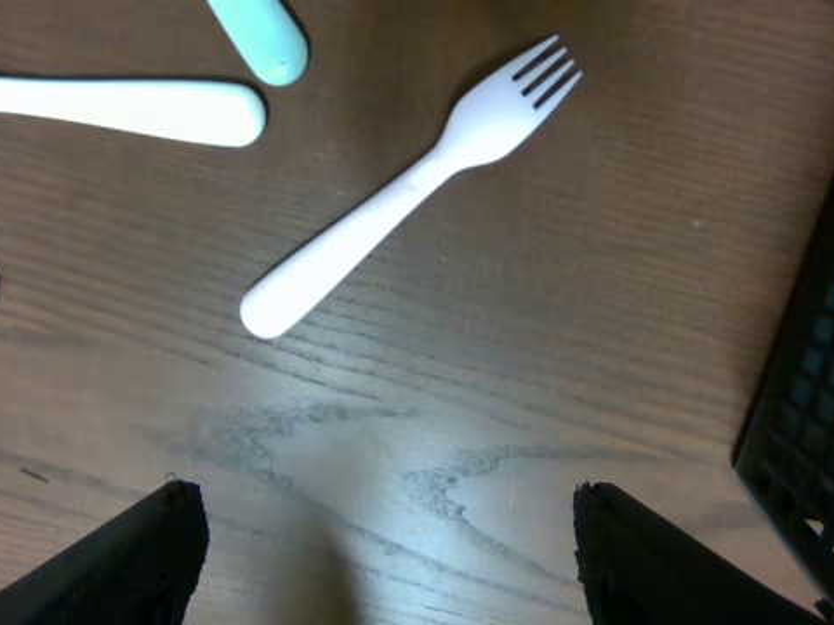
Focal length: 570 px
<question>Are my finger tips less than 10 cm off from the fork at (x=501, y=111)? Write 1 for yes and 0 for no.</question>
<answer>0</answer>
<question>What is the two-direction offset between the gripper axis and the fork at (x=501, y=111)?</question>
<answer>4.2 cm to the right and 4.8 cm up</answer>
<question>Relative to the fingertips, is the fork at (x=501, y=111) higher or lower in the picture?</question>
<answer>higher</answer>
